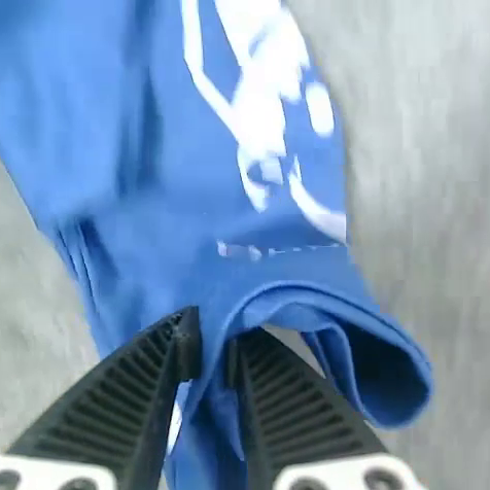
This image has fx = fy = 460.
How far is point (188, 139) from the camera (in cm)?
19.7
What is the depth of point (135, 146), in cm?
19.5
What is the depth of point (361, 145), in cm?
21.9
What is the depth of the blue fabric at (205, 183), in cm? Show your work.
Actual span ≈ 14.0 cm
Endpoints: (65, 261), (335, 111)
Span in the image = √((335 - 65)² + (261 - 111)²) = 309 px
Distance = focal length · actual span / span in the image = 460 · 14.0 / 309 = 20.8 cm
